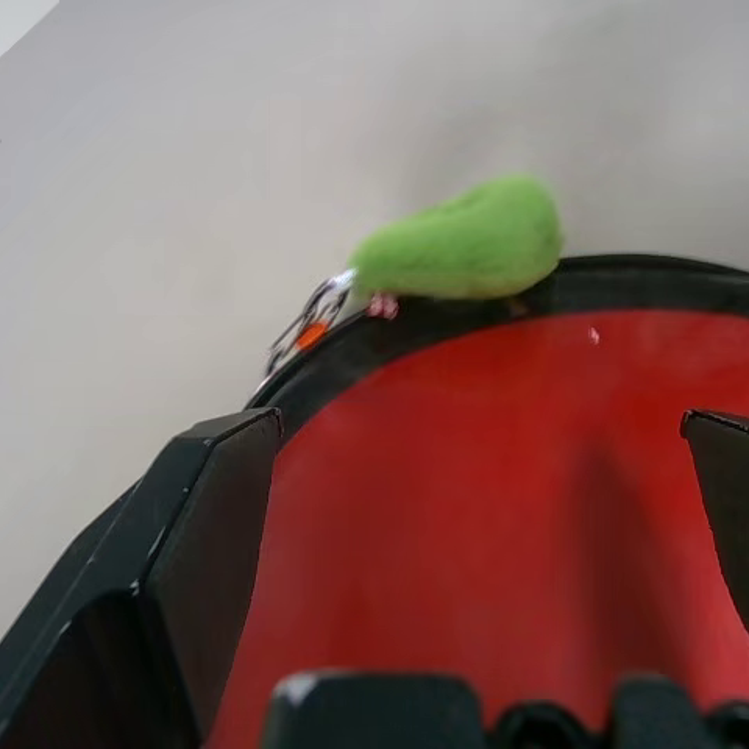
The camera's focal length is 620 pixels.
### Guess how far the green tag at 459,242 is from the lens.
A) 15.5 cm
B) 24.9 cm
A

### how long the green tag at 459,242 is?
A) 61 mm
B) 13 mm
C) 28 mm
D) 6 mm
A

